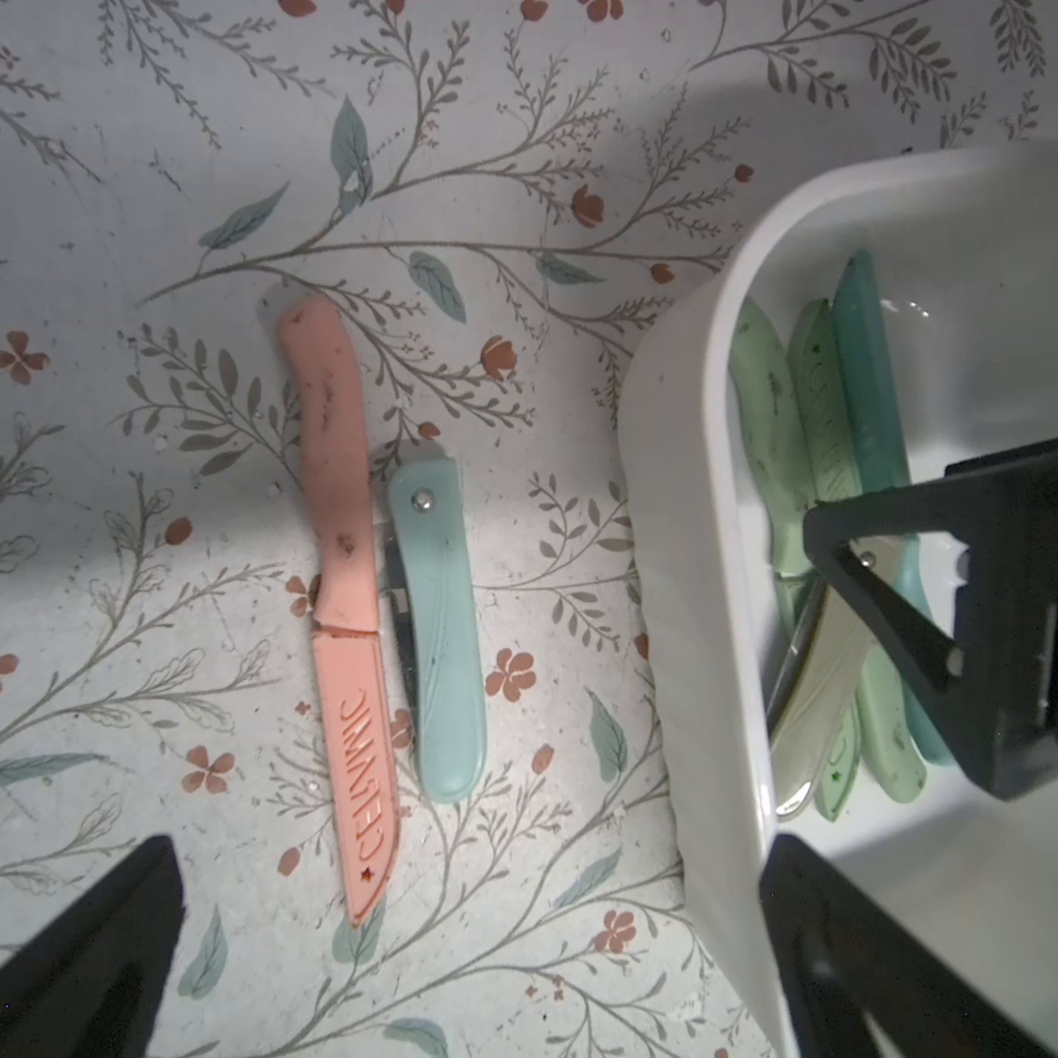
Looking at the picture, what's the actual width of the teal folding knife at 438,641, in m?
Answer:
0.020 m
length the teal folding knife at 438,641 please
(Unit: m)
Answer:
0.098 m
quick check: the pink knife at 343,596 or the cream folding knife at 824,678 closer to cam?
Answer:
The pink knife
